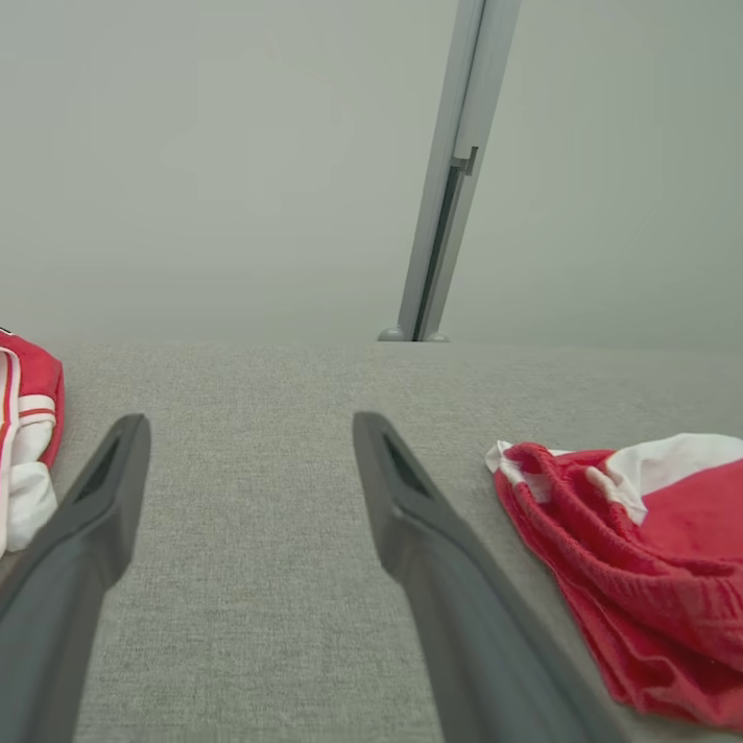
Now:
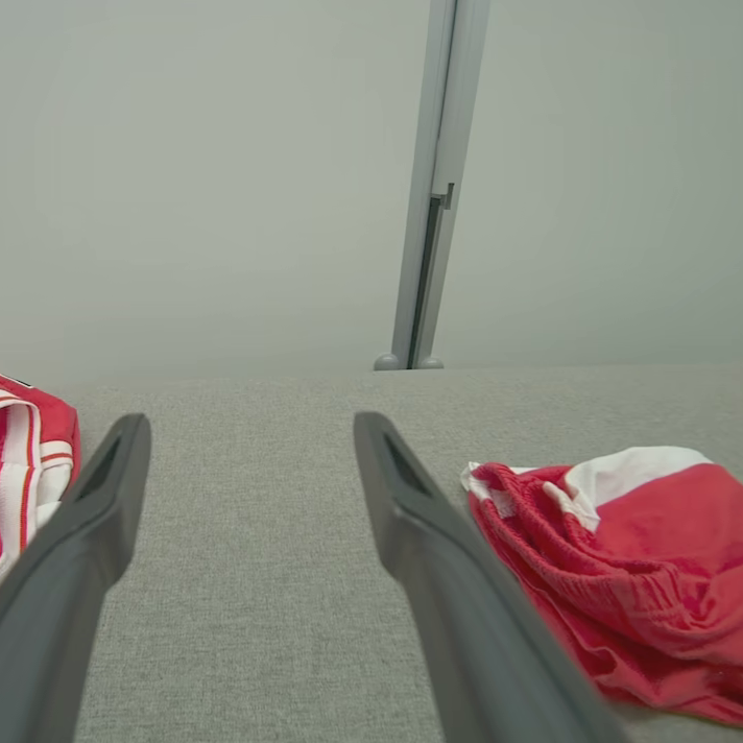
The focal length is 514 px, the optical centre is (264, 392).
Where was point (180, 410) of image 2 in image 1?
[176, 370]
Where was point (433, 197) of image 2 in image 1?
[453, 165]
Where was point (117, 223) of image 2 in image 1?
[114, 170]
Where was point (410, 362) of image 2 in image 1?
[416, 335]
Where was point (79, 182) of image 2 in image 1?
[75, 121]
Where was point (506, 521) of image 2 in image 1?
[543, 508]
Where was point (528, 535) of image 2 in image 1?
[569, 525]
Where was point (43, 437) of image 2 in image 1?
[22, 390]
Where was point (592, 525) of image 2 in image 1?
[638, 517]
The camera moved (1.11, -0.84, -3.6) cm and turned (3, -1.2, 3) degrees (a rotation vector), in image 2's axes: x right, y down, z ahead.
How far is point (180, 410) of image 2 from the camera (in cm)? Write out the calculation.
Same point in image 1: (176, 370)
Lens distortion: small
Without the rotation = (176, 370) rotated by (-3, 1.2, -3) degrees = (187, 401)
Parallax in y = 401 - 410 = -9 px, too small to triangulate
Estimated depth ~ 44.8 cm
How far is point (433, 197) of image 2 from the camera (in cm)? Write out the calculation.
Same point in image 1: (453, 165)
Lens distortion: small
Without the rotation = (453, 165) rotated by (-3, 1.2, -3) degrees = (450, 185)
Parallax in x = 450 - 433 = 17 px
Pixels from centre = 450 - 264 = 186 px
Depth = (focal length * move right - pixels from centre * move ahead) / parallax = (514 * 1.11 - 186 * (-3.6)) / 17 = (570.54 - (-669.6)) / 17 = 1240.14 / 17 = 72.9 cm
